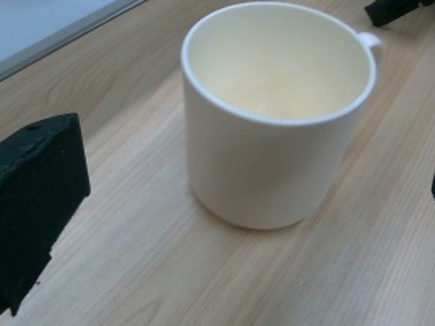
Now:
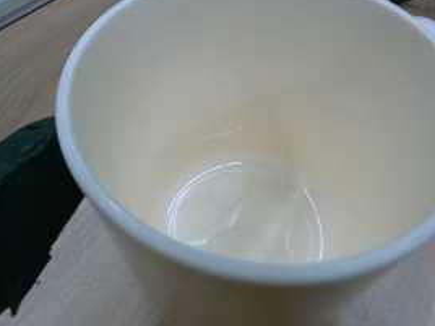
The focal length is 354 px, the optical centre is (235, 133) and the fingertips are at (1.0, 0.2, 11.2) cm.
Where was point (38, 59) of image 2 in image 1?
[114, 54]
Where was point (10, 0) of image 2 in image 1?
[90, 16]
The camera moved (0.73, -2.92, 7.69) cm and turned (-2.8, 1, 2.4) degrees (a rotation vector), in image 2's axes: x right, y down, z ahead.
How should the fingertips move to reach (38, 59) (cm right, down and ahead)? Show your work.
Same point in image 1: (114, 54)
Lens distortion: small
Corrected for the turn = (114, 54) rotated by (2.8, -1, -2.4) degrees = (102, 40)
Parallax in x = 102 - 38 = 64 px
Pixels from centre = 102 - 235 = -133 px
Depth = (focal length * move right - pixels from centre * move ahead) / parallax = (354 * 0.73 - (-133) * 7.69) / 64 = (258.42 - (-1022.77)) / 64 = 1281.19 / 64 = 20.0 cm
Right of the camera: about -11.3 cm
Down from the camera: about -4.2 cm
From the fingertips = (right, down, depth) - fingertips = (-11.3, -4.2, 20.0) - (1.0, 0.2, 11.2) = (-12.3, -4.4, 8.8) cm
If I closed now, would that point be between the fingertips? no
